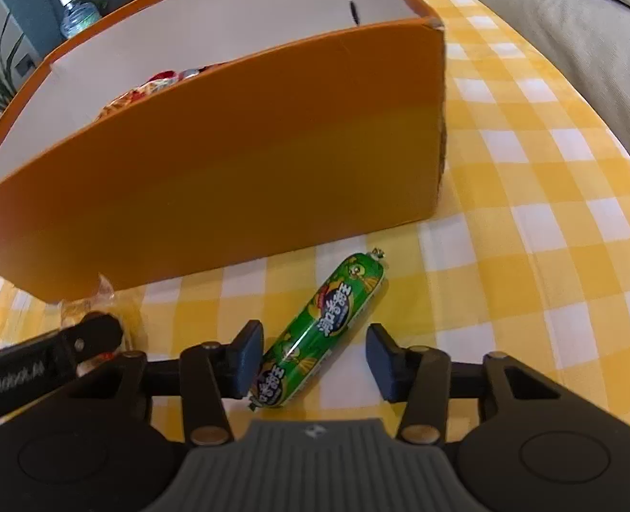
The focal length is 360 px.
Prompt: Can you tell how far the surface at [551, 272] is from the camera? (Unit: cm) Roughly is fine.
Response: ~15cm

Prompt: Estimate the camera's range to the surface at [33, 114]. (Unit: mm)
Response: ~222mm

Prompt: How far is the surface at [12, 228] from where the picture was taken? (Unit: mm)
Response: ~140mm

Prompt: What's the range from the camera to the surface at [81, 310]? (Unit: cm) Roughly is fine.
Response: ~21cm

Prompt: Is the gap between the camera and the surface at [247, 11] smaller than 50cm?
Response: yes

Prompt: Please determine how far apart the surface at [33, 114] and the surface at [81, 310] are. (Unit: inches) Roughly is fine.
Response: ~7in

